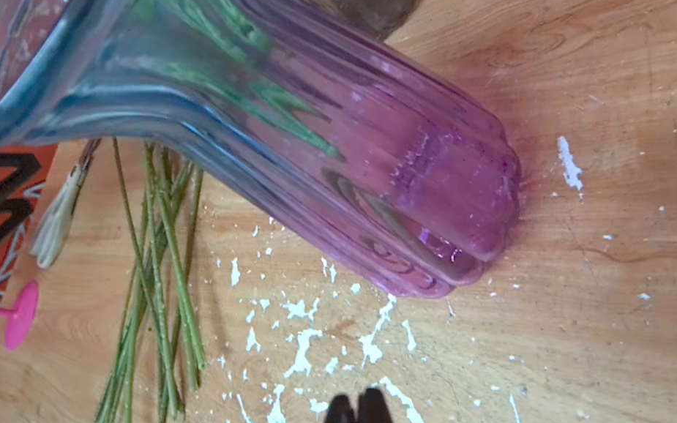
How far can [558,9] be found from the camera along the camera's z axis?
26.7cm

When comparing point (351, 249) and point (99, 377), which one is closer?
point (351, 249)

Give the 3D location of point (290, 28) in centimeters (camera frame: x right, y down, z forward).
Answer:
(-1.5, -5.6, 15.2)

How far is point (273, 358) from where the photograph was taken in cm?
34.5

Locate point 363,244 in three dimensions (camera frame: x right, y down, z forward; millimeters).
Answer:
(11, 11, 210)

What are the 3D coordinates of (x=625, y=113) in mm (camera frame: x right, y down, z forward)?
(141, -46, 230)

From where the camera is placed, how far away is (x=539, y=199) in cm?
25.0

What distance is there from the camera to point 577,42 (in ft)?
0.837

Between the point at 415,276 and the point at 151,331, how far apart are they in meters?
0.298

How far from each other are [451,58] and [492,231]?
0.422 ft

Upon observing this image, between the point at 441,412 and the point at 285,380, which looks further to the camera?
the point at 285,380

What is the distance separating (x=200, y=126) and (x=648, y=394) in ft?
0.646

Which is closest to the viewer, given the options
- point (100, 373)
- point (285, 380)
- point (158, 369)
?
point (285, 380)

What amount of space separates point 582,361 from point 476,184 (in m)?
0.085

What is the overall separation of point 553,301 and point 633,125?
0.288 feet

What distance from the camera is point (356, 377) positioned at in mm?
297

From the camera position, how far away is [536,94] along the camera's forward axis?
0.264 metres

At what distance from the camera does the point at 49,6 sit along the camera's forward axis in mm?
158

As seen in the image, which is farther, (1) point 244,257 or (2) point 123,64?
(1) point 244,257

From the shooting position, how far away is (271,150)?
0.162 meters

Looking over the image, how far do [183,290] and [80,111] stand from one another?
296mm

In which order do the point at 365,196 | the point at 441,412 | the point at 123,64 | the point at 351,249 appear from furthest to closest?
the point at 441,412, the point at 351,249, the point at 365,196, the point at 123,64

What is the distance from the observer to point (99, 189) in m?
0.603
